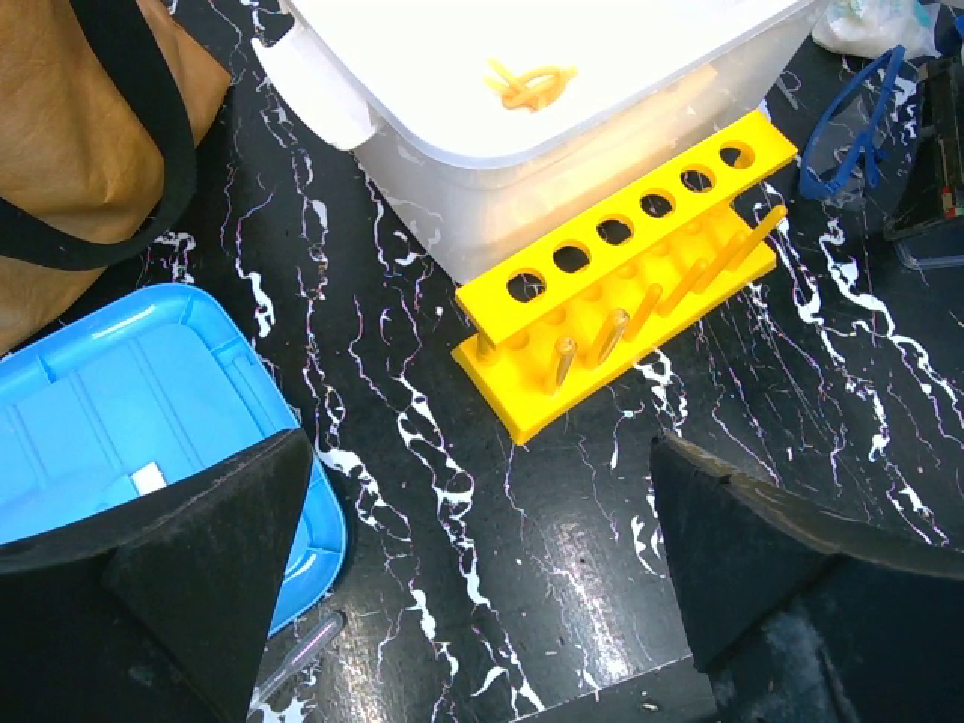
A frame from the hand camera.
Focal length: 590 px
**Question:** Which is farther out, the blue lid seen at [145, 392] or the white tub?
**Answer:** blue lid

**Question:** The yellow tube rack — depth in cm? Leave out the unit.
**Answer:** 31.9

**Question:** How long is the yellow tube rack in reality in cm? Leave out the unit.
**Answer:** 24.3

